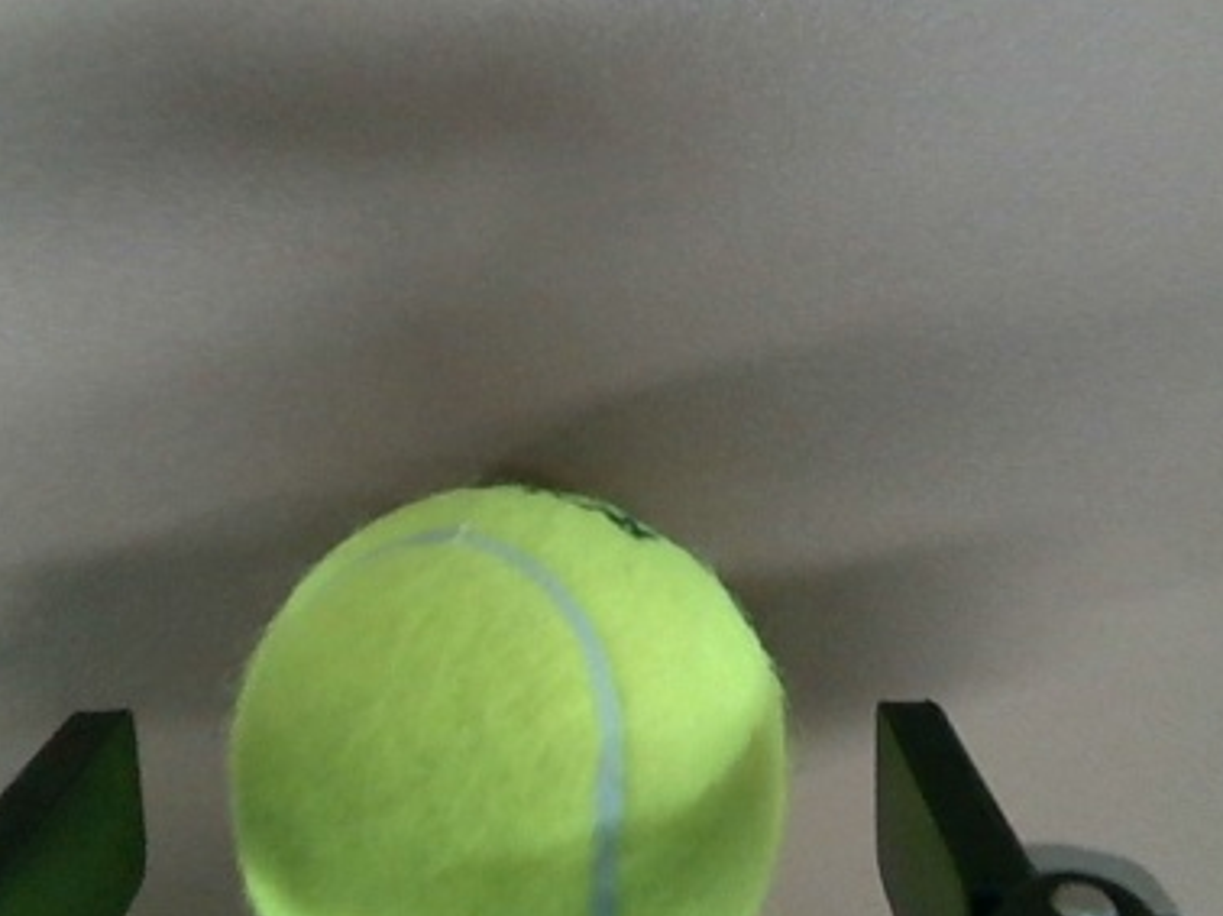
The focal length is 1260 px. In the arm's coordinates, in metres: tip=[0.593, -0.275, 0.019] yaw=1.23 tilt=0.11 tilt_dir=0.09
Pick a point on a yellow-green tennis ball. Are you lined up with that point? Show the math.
Yellow-green tennis ball: at (509, 762)
Spot straight below the gripper: (510, 736)
Error right in the picture ~ 0.001 m
Error up in the picture ~ 0.016 m, ignoring height (the point only appears below the landing spot because of the viewpoint)
Picture right, in the arm's axes = (cos(yaw), sin(yaw)) = (cos(1.23), sin(1.23)) = (0.334, 0.942)
Picture up, in the arm's axes = (-sin(yaw), cos(yaw)) = (-0.942, 0.334)
Move = error right * picture right + error up * picture up = 0.001 * (0.334, 0.942) + 0.016 * (-0.942, 0.334) = (-0.015, 0.006) m
Goal = tip + move = (0.593, -0.275) + (-0.015, 0.006) = (0.578, -0.269) m
Distance to move = sqrt((-0.015)**2 + 0.006**2) = 0.016 m
Lined up (within 0.02 m)? 0.016 < 0.02, so yes
